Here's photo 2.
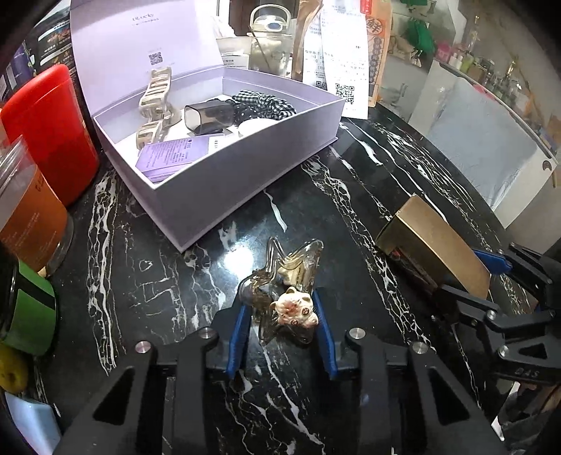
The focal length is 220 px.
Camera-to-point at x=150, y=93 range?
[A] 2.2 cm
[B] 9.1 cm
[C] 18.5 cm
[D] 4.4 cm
C
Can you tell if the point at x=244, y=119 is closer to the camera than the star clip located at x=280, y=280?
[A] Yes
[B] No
B
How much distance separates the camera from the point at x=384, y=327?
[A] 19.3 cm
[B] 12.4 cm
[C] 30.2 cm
B
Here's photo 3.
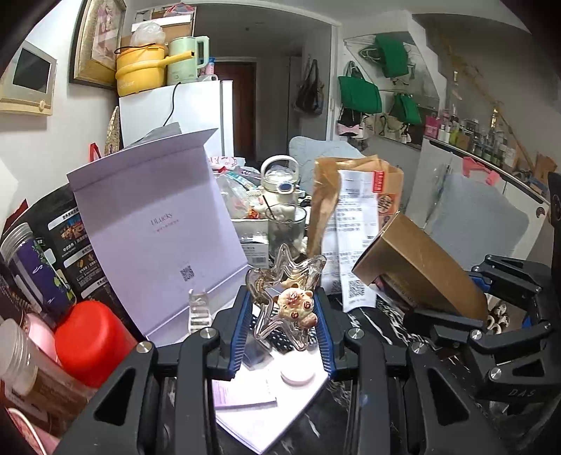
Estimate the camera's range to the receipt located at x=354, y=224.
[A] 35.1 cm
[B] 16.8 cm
A
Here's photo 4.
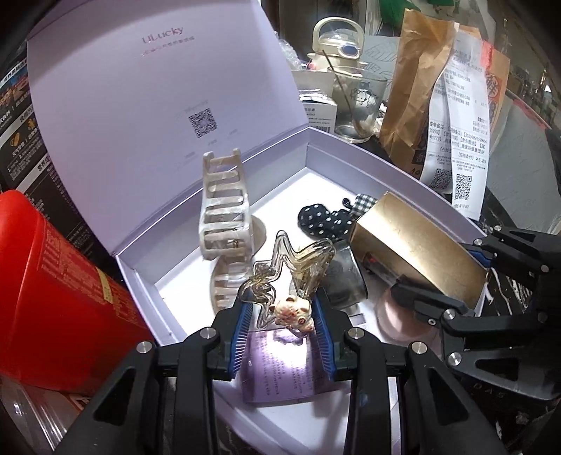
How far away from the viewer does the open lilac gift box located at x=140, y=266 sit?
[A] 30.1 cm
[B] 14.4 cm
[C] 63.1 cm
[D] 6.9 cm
B
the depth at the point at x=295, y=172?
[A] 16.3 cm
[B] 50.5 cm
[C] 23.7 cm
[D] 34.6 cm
C
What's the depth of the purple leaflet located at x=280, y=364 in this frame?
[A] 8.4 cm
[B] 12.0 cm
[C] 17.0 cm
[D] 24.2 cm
B
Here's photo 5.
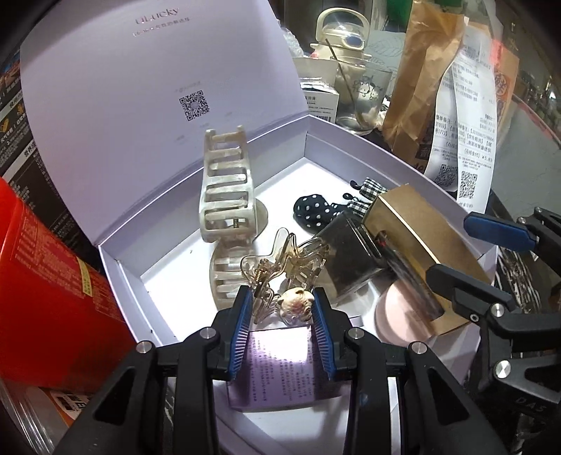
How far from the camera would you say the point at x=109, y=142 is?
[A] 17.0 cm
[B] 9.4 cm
B
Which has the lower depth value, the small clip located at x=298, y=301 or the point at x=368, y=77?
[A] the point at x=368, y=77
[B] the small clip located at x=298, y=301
B
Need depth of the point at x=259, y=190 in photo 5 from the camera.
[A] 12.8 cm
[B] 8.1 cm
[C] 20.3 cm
C
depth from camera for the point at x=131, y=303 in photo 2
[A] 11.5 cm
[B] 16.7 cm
A
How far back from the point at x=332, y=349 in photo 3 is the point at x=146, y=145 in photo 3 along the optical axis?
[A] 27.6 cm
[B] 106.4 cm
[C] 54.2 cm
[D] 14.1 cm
D
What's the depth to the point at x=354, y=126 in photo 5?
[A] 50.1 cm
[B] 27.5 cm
B
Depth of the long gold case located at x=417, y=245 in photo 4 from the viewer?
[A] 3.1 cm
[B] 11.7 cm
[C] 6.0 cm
B
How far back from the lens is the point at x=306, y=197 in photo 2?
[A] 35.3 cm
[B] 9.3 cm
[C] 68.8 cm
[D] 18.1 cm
D
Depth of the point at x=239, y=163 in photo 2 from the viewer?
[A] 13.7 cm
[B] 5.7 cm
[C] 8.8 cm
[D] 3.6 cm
A
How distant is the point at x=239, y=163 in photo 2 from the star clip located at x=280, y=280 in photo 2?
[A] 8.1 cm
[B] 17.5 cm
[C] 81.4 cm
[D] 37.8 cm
A
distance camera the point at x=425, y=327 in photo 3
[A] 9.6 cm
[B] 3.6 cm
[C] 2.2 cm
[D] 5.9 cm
A
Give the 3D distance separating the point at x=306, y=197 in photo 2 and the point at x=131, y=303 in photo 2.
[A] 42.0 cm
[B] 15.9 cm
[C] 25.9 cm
B
